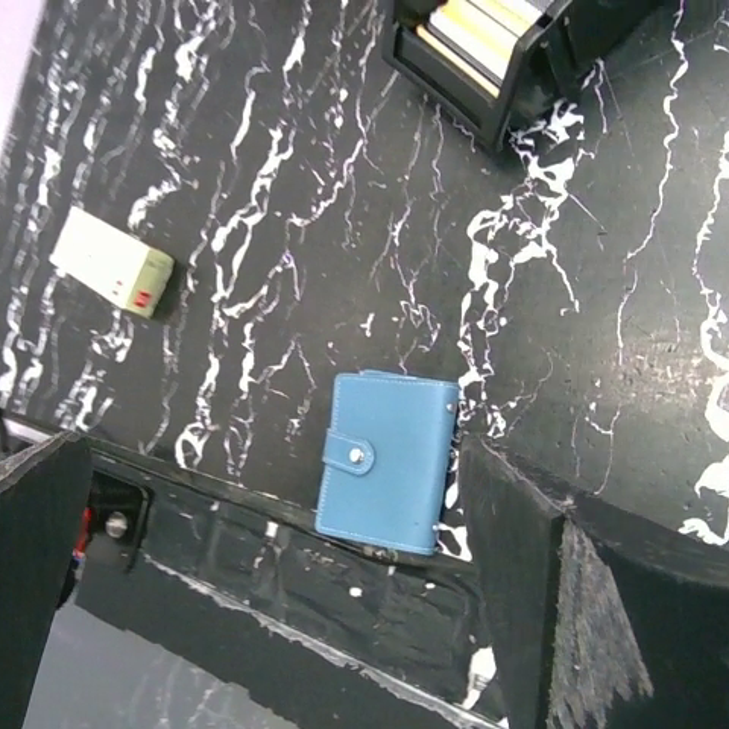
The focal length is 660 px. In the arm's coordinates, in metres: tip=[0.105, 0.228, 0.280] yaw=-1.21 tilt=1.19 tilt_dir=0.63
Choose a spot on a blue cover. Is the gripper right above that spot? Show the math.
Blue cover: pixel (386, 454)
Spot straight below the gripper: (545, 493)
Error right in the picture ≈ -0.088 m
Error up in the picture ≈ 0.027 m
Picture right, in the arm's axes = (cos(yaw), sin(yaw)) = (cos(-1.21), sin(-1.21)) = (0.353, -0.936)
Picture up, in the arm's axes = (-sin(yaw), cos(yaw)) = (0.936, 0.353)
Move = error right × picture right + error up × picture up = -0.088 × (0.353, -0.936) + 0.027 × (0.936, 0.353) = (-0.006, 0.092) m
Goal = tip + move = (0.105, 0.228) + (-0.006, 0.092) = (0.099, 0.320) m
Distance to move = √((-0.006)² + 0.092²) = 0.092 m
Lined up (within 0.02 m)? 0.092 ≥ 0.02, so no
